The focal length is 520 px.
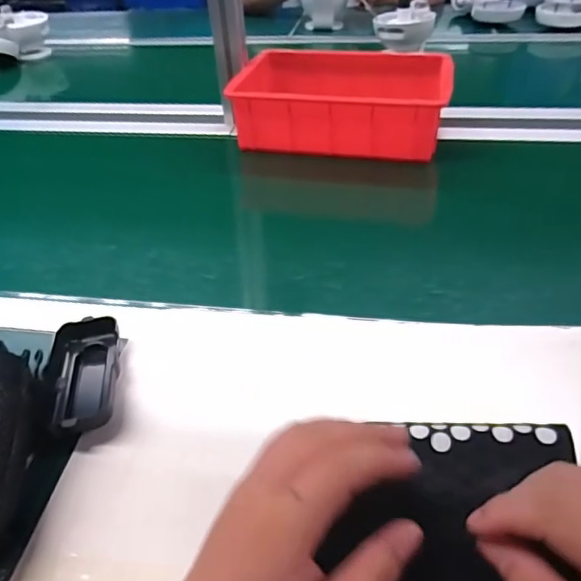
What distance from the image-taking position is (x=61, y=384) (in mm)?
401

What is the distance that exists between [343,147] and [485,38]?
0.710m

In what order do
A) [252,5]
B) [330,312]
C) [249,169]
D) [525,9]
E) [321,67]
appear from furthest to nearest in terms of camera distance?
1. [252,5]
2. [525,9]
3. [321,67]
4. [249,169]
5. [330,312]

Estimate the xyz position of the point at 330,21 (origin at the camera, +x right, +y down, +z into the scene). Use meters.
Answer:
(0.091, -0.611, 1.180)

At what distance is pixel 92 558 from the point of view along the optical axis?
1.008 ft

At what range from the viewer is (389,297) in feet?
1.563

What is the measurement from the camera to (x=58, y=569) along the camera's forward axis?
11.89 inches

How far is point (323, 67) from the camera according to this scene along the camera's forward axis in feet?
2.701

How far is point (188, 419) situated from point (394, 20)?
89.4 centimetres

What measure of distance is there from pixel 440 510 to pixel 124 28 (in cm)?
161.2

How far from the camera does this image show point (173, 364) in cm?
43.0

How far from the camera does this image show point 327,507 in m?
0.206

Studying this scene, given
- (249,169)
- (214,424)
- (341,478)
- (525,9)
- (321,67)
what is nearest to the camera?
(341,478)

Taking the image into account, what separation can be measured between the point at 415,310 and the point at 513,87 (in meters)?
2.001

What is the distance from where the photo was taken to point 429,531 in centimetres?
24.7

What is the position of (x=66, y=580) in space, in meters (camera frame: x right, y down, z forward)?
(-0.129, 0.167, 0.298)

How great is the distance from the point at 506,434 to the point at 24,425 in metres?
0.286

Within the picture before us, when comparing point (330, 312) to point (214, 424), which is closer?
point (214, 424)

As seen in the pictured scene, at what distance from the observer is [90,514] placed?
0.327m

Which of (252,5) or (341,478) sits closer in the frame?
(341,478)

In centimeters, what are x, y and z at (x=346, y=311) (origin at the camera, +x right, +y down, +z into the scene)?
(5.1, 1.9, 47.8)

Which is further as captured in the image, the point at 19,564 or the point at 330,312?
the point at 330,312

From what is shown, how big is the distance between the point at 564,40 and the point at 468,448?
1.144 metres
